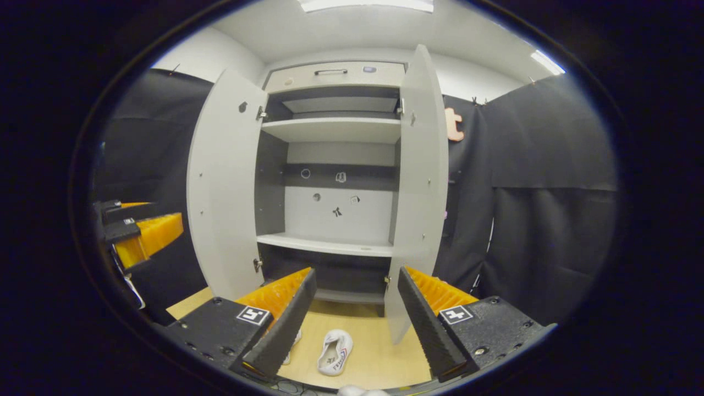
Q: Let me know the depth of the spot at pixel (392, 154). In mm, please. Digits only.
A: 616
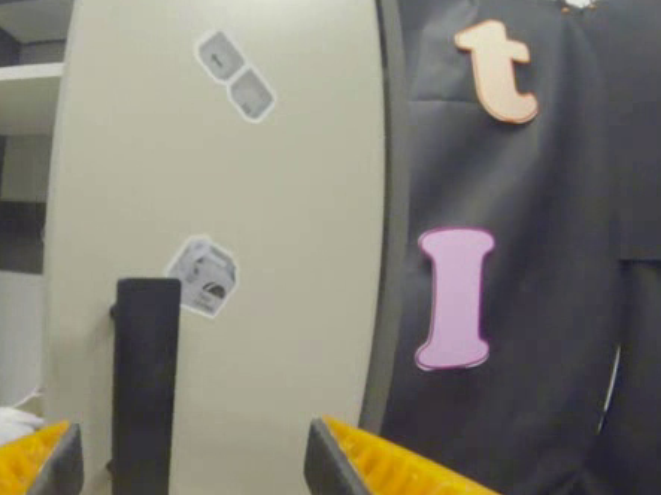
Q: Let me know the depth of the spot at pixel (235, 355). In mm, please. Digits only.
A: 310
